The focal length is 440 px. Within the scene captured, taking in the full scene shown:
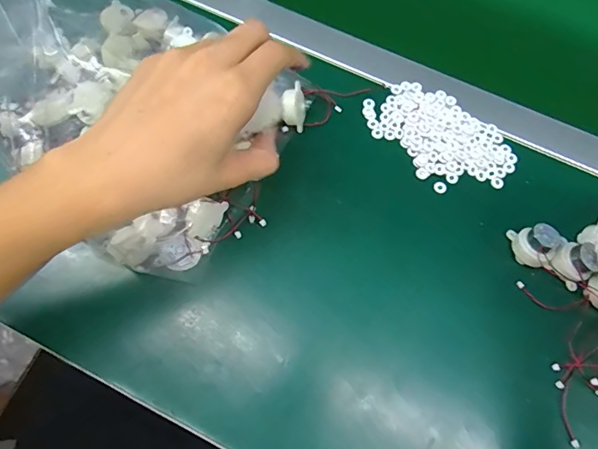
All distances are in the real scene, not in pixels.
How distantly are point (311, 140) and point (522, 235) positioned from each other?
20.1cm

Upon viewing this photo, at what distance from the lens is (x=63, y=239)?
24.0cm

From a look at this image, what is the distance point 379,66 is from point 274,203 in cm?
19.7

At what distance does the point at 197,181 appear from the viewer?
256mm

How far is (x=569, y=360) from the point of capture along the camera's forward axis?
1.108 ft

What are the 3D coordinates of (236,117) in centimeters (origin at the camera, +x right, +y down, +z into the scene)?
(-3.5, -5.9, 24.2)

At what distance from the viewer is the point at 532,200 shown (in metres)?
0.39

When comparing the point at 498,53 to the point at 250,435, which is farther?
the point at 498,53

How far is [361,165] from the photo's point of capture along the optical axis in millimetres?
398

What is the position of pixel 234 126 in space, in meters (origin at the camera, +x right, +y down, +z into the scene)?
(-0.036, -0.055, 0.245)

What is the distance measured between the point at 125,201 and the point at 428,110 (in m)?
0.29

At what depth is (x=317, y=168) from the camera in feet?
1.30

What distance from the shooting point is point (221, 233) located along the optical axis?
37.4cm

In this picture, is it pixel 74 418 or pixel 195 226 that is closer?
pixel 195 226

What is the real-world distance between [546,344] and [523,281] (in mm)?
53

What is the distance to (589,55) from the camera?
77.7cm

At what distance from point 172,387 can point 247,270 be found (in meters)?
0.11

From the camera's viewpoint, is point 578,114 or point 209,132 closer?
point 209,132

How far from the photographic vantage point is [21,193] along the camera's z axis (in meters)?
0.23

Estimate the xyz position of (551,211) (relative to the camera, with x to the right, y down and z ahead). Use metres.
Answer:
(0.225, -0.012, 0.382)

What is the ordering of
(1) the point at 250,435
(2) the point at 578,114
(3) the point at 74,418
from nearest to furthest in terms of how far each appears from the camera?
1. (1) the point at 250,435
2. (3) the point at 74,418
3. (2) the point at 578,114

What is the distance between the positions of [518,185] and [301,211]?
19.9 centimetres

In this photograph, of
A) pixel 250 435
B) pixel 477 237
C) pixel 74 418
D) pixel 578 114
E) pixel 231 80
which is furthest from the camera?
pixel 578 114
